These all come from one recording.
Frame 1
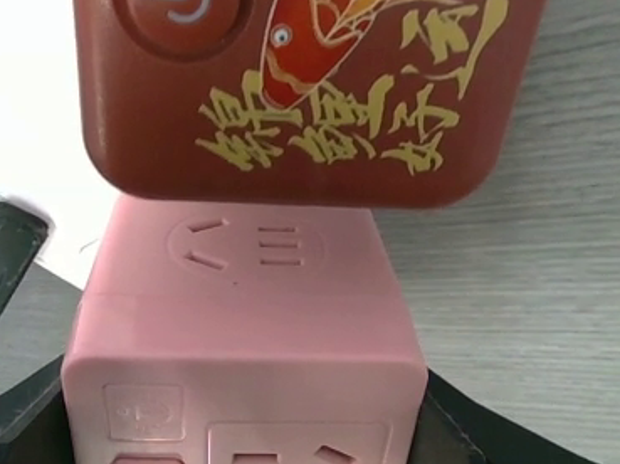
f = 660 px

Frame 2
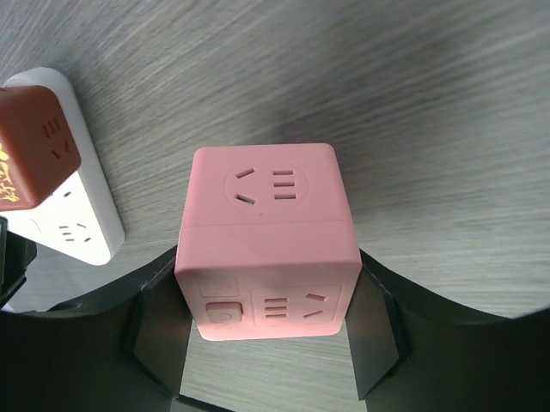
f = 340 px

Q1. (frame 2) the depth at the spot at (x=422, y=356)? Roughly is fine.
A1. Around 62 mm.

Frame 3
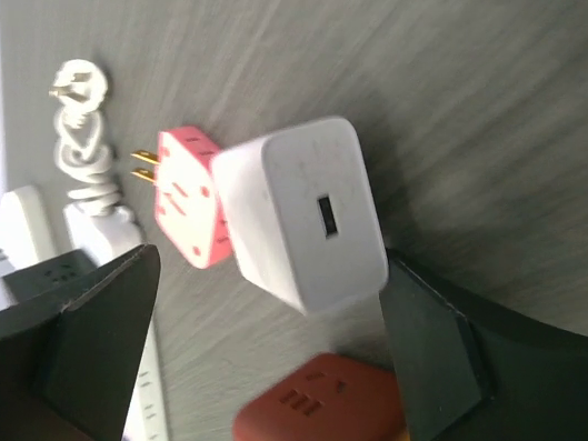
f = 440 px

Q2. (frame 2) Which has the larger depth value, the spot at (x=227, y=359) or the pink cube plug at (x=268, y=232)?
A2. The spot at (x=227, y=359) sits farther back.

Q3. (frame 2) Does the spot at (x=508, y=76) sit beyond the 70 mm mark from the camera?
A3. Yes.

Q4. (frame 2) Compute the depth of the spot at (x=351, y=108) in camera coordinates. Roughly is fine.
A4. 147 mm, roughly.

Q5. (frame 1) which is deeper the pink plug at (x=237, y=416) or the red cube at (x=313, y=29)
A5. The pink plug is further away.

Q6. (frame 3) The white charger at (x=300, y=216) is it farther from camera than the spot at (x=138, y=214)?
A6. No.

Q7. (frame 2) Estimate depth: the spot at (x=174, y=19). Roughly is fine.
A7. The camera is 167 mm from the spot at (x=174, y=19).

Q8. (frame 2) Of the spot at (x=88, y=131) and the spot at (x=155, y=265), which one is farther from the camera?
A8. The spot at (x=88, y=131) is more distant.

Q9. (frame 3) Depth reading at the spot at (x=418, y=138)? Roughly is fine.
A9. Estimated at 134 mm.

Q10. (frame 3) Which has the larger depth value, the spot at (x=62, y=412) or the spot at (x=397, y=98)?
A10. The spot at (x=397, y=98) is farther.

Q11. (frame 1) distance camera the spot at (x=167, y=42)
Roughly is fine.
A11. Close to 79 mm.

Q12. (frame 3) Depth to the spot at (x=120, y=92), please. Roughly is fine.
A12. Roughly 276 mm.

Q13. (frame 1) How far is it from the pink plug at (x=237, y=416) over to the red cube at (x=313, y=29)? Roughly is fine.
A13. Just about 59 mm.

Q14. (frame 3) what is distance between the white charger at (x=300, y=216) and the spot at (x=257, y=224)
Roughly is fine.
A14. It's about 19 mm.

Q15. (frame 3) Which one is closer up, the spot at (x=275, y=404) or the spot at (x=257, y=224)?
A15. The spot at (x=257, y=224) is nearer the lens.

